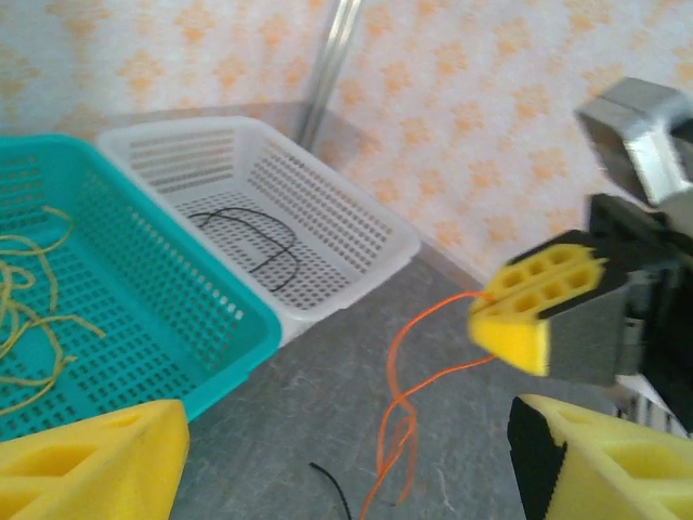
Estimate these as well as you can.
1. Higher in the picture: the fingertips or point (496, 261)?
point (496, 261)
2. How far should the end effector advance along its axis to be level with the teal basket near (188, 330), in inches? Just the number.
10.9
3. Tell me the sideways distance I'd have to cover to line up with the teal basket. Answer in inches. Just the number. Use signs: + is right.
-6.1
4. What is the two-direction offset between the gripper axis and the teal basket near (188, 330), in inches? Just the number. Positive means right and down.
(-6.1, 6.8)
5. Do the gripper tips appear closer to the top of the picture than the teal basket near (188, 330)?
no
